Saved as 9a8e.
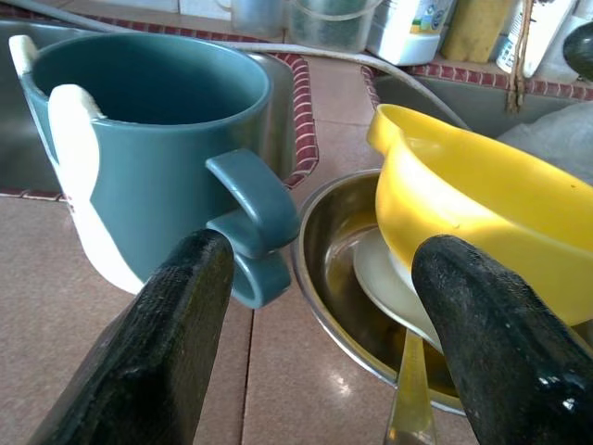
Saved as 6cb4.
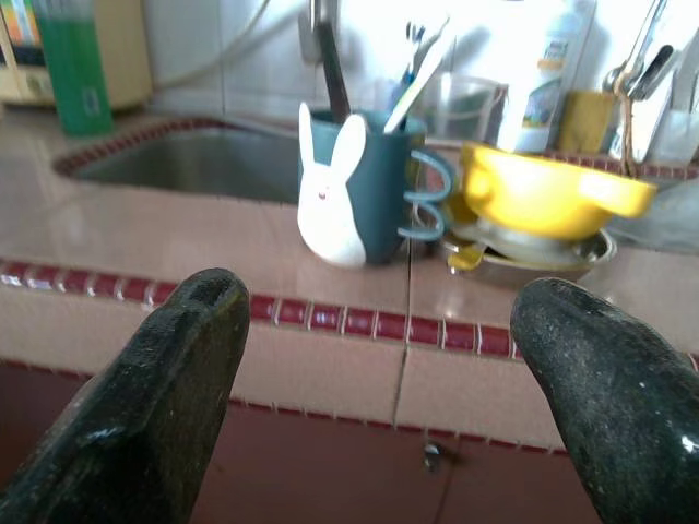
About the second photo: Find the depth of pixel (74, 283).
approximately 0.271 m
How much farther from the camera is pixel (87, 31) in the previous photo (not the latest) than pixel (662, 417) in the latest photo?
0.380 m
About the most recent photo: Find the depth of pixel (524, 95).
approximately 0.623 m
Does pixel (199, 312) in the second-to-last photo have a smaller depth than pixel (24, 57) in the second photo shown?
yes
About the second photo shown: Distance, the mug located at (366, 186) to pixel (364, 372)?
approximately 0.113 m
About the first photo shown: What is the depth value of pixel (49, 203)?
approximately 0.206 m
